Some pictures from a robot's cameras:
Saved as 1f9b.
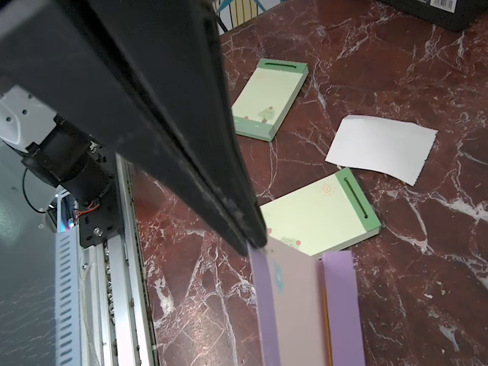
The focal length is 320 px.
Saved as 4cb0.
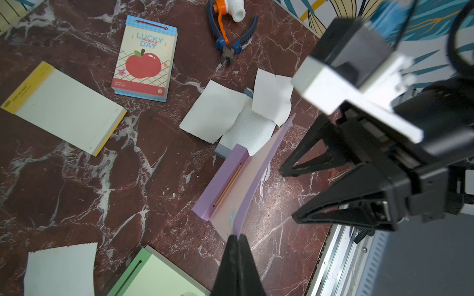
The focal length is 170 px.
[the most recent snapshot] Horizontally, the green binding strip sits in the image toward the left.
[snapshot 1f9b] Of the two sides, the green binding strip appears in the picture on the right.
